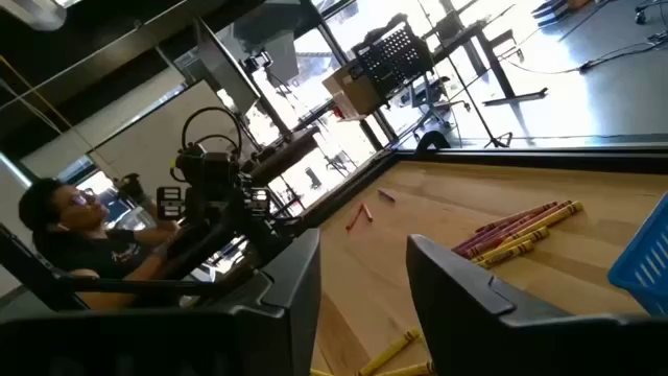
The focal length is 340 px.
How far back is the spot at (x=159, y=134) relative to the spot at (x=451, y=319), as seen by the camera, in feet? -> How much farther the spot at (x=159, y=134) is than the spot at (x=451, y=319) from the camera: 6.3 feet.
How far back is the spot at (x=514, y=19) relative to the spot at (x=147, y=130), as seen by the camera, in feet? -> How much farther the spot at (x=514, y=19) is than the spot at (x=147, y=130) from the camera: 5.2 feet.
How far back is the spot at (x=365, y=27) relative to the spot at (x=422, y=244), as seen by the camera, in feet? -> How much farther the spot at (x=365, y=27) is than the spot at (x=422, y=244) from the camera: 10.2 feet.
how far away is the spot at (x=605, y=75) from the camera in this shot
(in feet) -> Measured from the camera, the spot at (x=605, y=75) is 8.2 feet away.
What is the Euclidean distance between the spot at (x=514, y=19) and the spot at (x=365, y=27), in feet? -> The spot at (x=514, y=19) and the spot at (x=365, y=27) sit about 5.4 feet from each other.
